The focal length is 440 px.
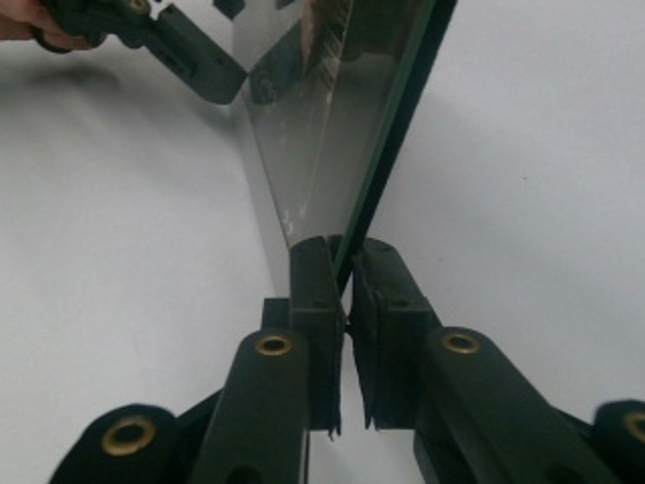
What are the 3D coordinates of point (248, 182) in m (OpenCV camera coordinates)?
(-0.034, -0.027, 0.201)

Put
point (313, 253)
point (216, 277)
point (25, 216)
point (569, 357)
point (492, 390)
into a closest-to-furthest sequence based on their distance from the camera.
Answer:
1. point (492, 390)
2. point (313, 253)
3. point (569, 357)
4. point (216, 277)
5. point (25, 216)

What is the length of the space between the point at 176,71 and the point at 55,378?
13.1 cm

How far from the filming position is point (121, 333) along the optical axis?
0.510 ft

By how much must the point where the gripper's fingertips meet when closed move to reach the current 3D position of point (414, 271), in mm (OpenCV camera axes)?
(31, 5, 56)

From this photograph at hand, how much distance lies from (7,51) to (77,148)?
0.13 m

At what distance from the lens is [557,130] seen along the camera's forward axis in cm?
21.7

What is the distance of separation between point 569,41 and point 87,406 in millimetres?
310

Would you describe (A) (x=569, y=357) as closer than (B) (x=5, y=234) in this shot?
Yes

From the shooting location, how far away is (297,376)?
6.3 cm

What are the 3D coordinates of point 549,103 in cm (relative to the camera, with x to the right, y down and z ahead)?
(11.6, -7.1, 23.0)

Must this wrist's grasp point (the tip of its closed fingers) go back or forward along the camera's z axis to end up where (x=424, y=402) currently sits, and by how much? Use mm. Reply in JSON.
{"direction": "back", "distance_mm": 37}

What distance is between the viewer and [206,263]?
174 millimetres

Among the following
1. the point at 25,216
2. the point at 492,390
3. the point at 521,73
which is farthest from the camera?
the point at 521,73

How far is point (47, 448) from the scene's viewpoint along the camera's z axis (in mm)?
132

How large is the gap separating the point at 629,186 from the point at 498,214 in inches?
2.39

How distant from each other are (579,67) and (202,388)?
0.842 feet

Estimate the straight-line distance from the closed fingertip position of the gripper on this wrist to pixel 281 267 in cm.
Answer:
6.2

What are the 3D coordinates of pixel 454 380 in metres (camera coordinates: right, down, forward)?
(0.019, 0.020, 0.063)

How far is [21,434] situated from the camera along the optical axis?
0.13 m

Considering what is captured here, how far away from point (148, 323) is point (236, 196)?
0.07 metres

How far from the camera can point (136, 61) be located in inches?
10.66

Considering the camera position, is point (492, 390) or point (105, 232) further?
point (105, 232)

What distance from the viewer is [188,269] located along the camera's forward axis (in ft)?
0.56

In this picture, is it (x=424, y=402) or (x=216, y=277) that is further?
(x=216, y=277)

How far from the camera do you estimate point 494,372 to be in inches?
2.53

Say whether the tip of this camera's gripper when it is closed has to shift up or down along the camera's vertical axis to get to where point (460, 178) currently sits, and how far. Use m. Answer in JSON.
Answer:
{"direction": "up", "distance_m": 0.035}
